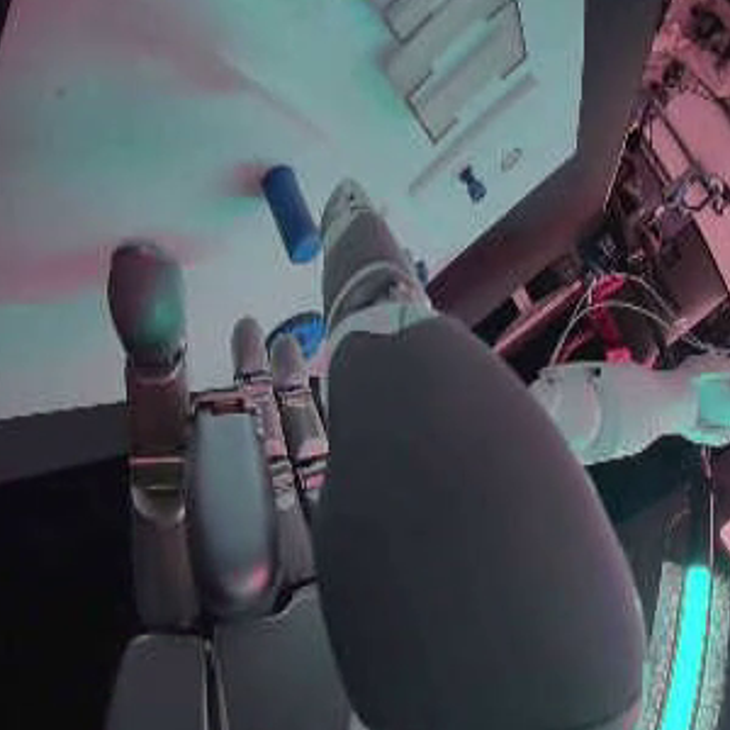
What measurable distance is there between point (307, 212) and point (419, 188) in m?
0.113

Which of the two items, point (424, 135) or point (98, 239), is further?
point (424, 135)

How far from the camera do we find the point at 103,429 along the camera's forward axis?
228 millimetres

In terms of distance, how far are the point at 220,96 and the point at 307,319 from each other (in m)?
0.182

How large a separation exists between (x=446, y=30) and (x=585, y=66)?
0.165 m

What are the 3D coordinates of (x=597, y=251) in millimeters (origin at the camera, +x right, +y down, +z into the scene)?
(510, -209, 598)

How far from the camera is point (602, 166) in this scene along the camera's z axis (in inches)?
14.07

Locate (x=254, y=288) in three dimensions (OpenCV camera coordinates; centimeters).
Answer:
(-7.5, -4.2, 21.3)

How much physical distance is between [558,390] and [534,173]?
20.3cm

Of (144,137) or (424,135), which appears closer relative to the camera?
(144,137)

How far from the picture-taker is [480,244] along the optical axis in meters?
0.374

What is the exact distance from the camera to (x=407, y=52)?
0.404 ft

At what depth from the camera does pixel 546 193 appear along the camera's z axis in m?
0.341

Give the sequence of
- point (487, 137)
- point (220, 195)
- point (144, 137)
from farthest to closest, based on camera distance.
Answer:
1. point (487, 137)
2. point (220, 195)
3. point (144, 137)

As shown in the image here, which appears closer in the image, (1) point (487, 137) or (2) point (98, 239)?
(2) point (98, 239)

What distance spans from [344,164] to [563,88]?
0.184m

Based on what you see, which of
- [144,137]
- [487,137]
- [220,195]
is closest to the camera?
[144,137]

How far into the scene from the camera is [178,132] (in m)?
0.108

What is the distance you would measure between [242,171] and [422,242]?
18.2 centimetres

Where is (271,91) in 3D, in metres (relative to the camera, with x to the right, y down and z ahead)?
(-0.040, -0.092, 0.117)

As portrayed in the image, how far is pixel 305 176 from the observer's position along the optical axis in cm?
16.4

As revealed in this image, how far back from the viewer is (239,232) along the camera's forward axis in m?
0.167

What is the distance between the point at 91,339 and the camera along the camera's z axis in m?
0.153
